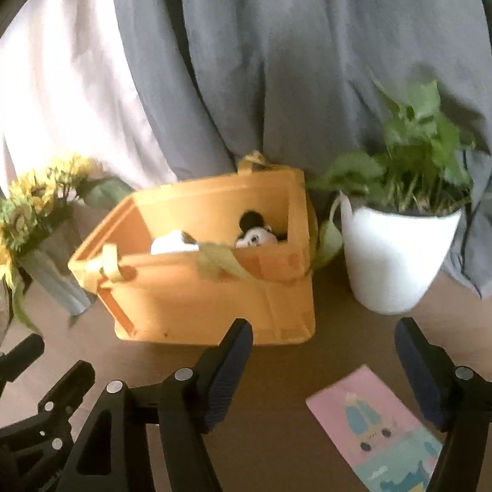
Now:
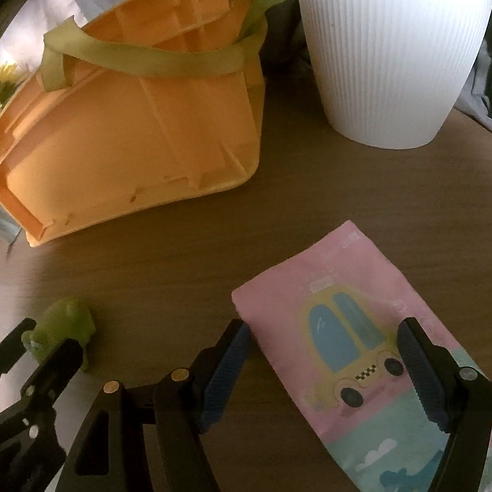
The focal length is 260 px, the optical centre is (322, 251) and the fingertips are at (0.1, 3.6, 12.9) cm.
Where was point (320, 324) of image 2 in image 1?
[350, 414]
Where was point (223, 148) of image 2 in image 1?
[297, 319]
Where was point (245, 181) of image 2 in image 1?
[309, 338]
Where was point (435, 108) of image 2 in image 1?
[419, 286]
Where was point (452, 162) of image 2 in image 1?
[433, 313]
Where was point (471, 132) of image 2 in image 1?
[448, 287]
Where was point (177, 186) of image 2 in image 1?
[265, 334]
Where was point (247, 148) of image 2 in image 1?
[309, 317]
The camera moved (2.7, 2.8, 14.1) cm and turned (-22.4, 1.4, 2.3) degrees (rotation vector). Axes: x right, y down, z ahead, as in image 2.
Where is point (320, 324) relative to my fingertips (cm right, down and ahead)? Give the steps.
Same point in image 1: (350, 414)
Lens distortion: too large to triangulate
Depth: about 11.6 cm
Right of the camera = (x - centre x) * depth / focal length = (320 - 322) * 11.6 / 260 = -0.1 cm
Down from the camera = (y - centre y) * depth / focal length = (324 - 251) * 11.6 / 260 = 3.3 cm
From the fingertips = (right, down, depth) - fingertips = (-0.1, 3.3, 11.6) - (0.1, 3.6, 12.9) = (-0.2, -0.3, -1.3) cm
Is that point where the fingertips would close? yes
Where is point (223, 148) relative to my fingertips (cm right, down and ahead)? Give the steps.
Same point in image 1: (297, 319)
Lens distortion: too large to triangulate
Depth: about 14.3 cm
Right of the camera: about -6.1 cm
Down from the camera: about -6.4 cm
From the fingertips = (right, down, depth) - fingertips = (-6.1, -6.4, 14.3) - (0.1, 3.6, 12.9) = (-6.2, -10.0, 1.4) cm
Is that point where the fingertips would close? no
